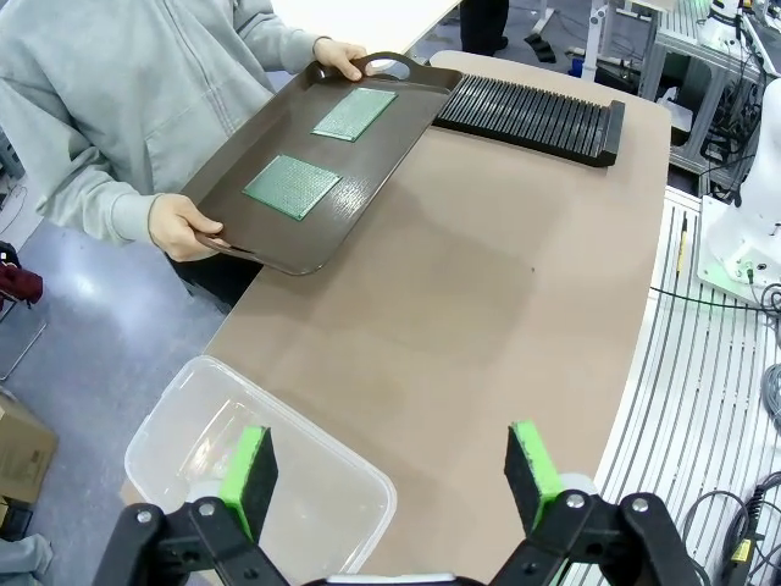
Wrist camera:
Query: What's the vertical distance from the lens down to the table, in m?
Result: 0.566 m.
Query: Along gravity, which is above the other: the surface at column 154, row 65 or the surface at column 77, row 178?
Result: The surface at column 154, row 65.
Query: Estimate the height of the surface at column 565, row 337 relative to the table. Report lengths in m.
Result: 0.000 m.
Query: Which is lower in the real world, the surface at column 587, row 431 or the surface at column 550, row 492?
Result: The surface at column 587, row 431.
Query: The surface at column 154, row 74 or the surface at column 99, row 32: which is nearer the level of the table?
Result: The surface at column 154, row 74.
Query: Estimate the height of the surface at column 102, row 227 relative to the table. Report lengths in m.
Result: 0.230 m.
